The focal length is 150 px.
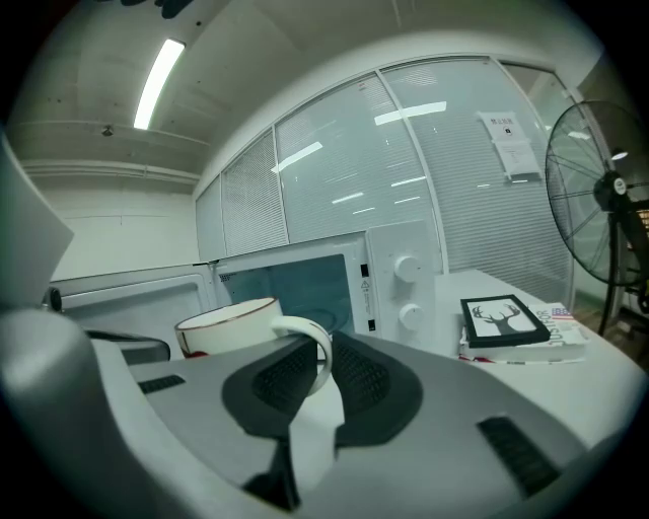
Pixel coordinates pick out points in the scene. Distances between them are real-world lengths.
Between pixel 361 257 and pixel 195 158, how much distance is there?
3.750 meters

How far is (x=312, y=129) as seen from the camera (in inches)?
41.18

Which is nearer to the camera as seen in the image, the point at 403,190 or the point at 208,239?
the point at 403,190

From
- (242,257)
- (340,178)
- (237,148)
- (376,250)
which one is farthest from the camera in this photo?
(237,148)

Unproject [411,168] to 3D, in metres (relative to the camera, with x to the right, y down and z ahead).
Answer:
(0.518, -0.530, 0.768)

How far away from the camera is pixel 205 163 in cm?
206.6

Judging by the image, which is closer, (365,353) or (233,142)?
(365,353)

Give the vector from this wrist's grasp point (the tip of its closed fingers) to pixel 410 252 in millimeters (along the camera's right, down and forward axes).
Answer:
(135, -60, 105)

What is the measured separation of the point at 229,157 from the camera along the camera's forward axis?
1656mm

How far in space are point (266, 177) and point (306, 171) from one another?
496 millimetres

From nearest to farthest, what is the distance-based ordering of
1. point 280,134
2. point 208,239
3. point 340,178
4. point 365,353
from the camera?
1. point 365,353
2. point 340,178
3. point 280,134
4. point 208,239

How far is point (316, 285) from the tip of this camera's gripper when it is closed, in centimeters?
43.4

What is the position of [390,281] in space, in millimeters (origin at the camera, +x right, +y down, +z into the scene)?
(102, 36, 223)

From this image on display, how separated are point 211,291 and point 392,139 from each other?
3.885ft

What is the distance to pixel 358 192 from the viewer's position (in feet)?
3.079

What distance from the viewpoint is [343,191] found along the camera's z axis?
0.986m

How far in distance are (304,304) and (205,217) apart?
2.591m

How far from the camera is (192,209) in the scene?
234.8 cm

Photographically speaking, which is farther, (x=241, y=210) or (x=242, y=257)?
(x=241, y=210)

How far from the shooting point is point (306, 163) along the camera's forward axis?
110.0 centimetres

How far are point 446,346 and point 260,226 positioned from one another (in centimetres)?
155.9

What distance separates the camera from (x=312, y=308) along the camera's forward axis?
20.05 inches

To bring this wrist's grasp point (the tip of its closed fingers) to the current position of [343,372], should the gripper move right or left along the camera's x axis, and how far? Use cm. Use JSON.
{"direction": "right", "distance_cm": 1.9}

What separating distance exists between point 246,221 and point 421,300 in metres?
1.709

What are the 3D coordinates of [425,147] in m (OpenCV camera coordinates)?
(0.609, -0.665, 0.707)

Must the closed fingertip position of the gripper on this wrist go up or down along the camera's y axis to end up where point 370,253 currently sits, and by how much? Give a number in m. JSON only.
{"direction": "up", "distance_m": 0.059}

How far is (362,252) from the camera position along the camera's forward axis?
10.11 inches
